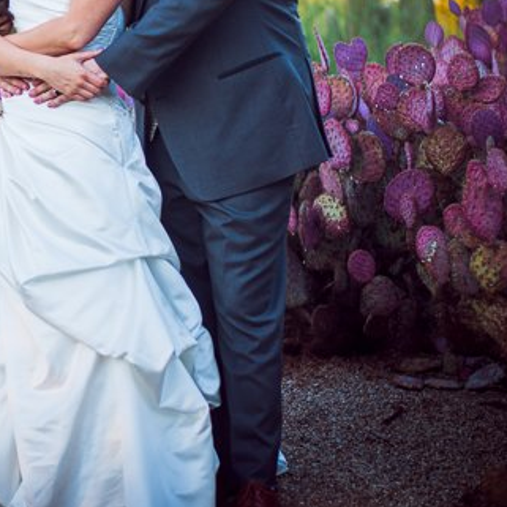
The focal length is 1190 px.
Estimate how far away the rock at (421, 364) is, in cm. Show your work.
Endpoints: (397, 365), (441, 365)
Physical size ≈ 17.8 cm
Apparent size = 441 - 397 = 44 px
Distance from the camera = focal length * physical size / apparent size = 1190 * 17.8 / 44 = 481.4 cm
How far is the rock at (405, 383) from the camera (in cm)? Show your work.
Endpoints: (391, 378), (424, 386)
Physical size ≈ 13.1 cm
Apparent size = sqrt((424 - 391)^2 + (386 - 378)^2) = 34 px
Distance from the camera = focal length * physical size / apparent size = 1190 * 13.1 / 34 = 458.5 cm
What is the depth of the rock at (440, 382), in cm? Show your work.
Endpoints: (424, 382), (462, 384)
Physical size ≈ 15.1 cm
Apparent size = sqrt((462 - 424)^2 + (384 - 382)^2) = 38 px
Distance from the camera = focal length * physical size / apparent size = 1190 * 15.1 / 38 = 472.9 cm
